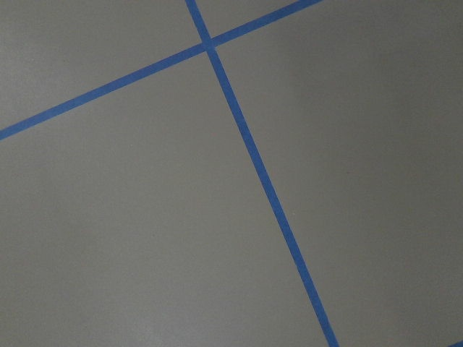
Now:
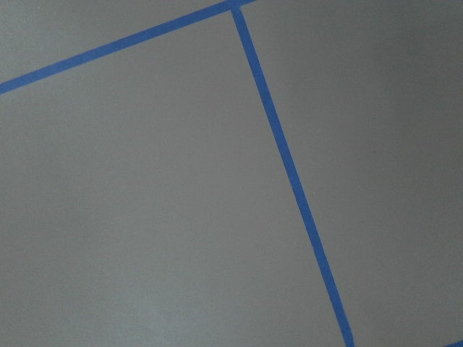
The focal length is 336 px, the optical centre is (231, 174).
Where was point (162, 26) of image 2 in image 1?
[145, 69]
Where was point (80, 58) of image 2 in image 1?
[73, 102]
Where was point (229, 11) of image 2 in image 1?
[205, 52]
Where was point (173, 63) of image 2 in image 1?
[157, 102]
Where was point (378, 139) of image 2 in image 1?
[350, 160]
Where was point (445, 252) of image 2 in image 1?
[422, 261]
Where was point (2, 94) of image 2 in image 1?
[3, 139]
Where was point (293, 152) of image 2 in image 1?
[272, 176]
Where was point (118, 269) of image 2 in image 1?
[116, 294]
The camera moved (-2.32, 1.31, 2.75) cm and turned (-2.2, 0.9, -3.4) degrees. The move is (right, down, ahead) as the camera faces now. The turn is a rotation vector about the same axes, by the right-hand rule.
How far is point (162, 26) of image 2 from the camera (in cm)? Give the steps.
In image 1: (145, 69)
Lens distortion: small
With the camera's turn undone = (145, 69) rotated by (2.2, -0.9, 3.4) degrees = (145, 49)
Shift in y = 49 - 26 = 23 px
Pixels from centre = 49 - 174 = -125 px
Depth = (focal length × move down - pixels from centre × move ahead) / shift = (336 × 1.31 - (-125) × 2.75) / 23 = (440.16 - (-343.75)) / 23 = 783.91 / 23 = 34.1 cm
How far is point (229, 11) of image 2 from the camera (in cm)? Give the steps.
In image 1: (205, 52)
Lens distortion: small
With the camera's turn undone = (205, 52) rotated by (2.2, -0.9, 3.4) degrees = (207, 36)
Shift in y = 36 - 11 = 25 px
Pixels from centre = 36 - 174 = -138 px
Depth = (focal length × move down - pixels from centre × move ahead) / shift = (336 × 1.31 - (-138) × 2.75) / 25 = (440.16 - (-379.5)) / 25 = 819.66 / 25 = 32.8 cm
